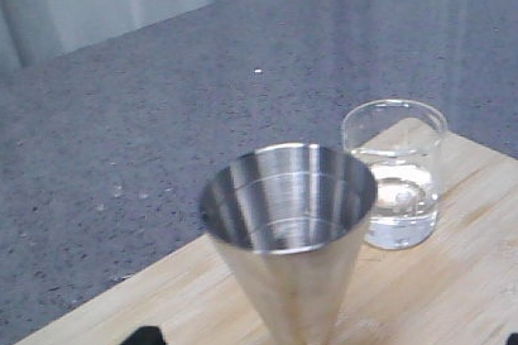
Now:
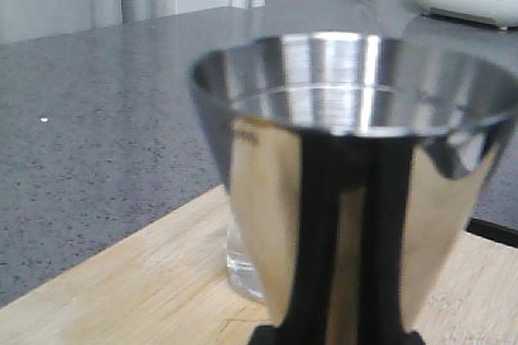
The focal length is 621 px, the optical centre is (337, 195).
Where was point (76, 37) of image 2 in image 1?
out of view
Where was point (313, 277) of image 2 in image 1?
moved
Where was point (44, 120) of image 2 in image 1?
[258, 71]
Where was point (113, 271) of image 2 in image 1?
hidden
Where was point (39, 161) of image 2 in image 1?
[249, 110]
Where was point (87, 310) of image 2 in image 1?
hidden
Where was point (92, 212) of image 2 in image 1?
hidden
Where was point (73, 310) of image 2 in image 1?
hidden
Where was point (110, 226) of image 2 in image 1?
hidden
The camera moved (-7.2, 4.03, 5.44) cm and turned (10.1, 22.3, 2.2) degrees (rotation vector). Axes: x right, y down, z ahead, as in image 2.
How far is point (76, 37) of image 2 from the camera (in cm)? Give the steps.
Same point in image 1: out of view, so can't triangulate
Depth by eye ≈ 60.1 cm
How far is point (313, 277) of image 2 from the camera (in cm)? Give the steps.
Same point in image 1: it moved, so can't triangulate
Depth by eye ≈ 8.0 cm
